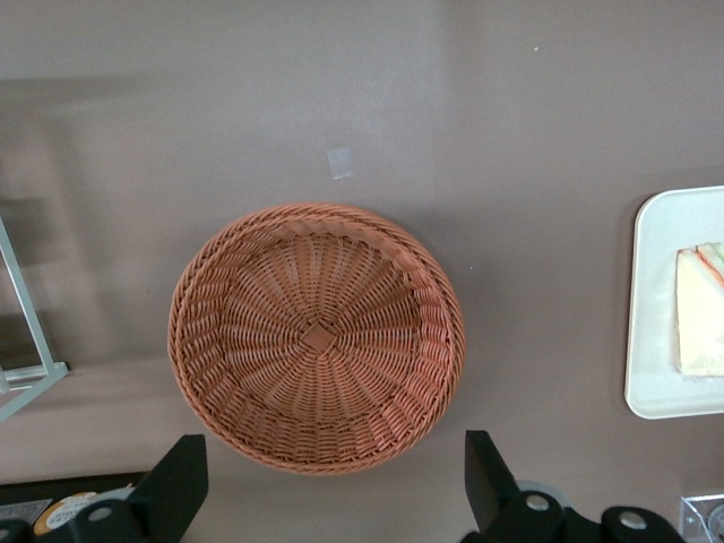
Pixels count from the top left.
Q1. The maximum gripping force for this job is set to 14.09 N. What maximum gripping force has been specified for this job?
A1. 14.09 N

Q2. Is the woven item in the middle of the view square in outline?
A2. No, the woven item in the middle is round.

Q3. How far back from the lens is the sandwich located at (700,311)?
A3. Estimated at 0.483 metres.

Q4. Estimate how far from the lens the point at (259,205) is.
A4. Maybe 0.458 metres.

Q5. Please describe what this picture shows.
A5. The picture shows a round brown wicker basket on a plain grey surface, with a white tray holding a sandwich at the right, part of a pale frame at the left, and black gripper parts along the bottom edge.

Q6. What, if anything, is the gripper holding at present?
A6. The gripper does not appear to be holding anything.

